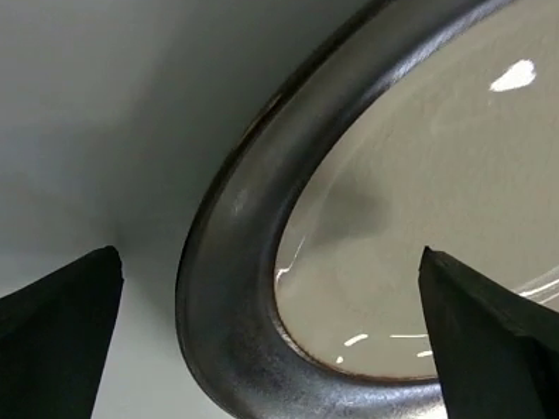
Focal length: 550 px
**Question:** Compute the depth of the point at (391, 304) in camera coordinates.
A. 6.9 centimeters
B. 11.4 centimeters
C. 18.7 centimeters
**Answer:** C

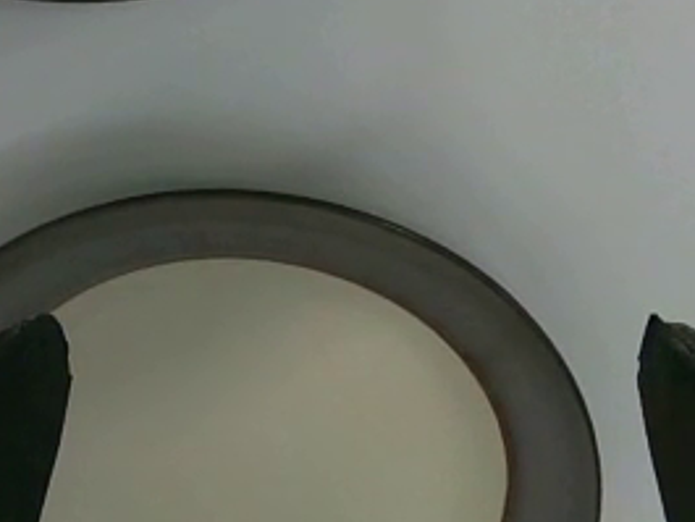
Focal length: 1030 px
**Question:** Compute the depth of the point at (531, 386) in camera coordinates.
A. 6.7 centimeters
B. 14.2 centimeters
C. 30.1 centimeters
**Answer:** C

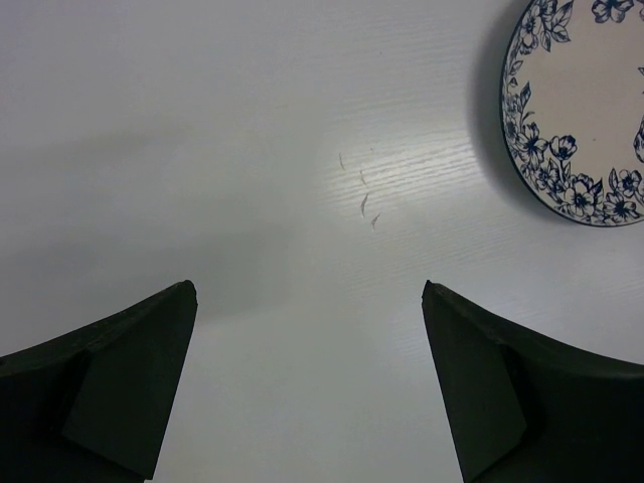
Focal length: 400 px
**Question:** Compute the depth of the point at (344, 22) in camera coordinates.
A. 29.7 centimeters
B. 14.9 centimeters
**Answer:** A

